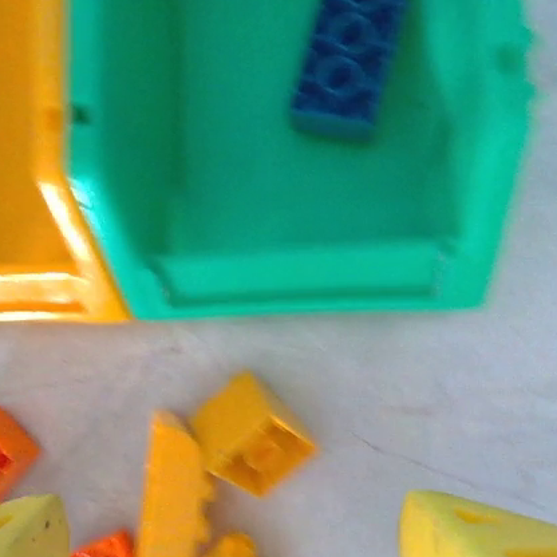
the green bin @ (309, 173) lateral displacement from the jaws (cm; count left as positive): -3.3
end effector lateral offset to the blue brick (cm; use signs: + is left): -4.3
distance camera to the green bin (cm): 20.9
Own-frame vertical end effector shift toward the blue brick: up
forward distance from the gripper tips along the gripper's axis to the blue brick (cm): 14.0
the green bin vertical misalignment, end effector frame (cm; positive means down): -3.3
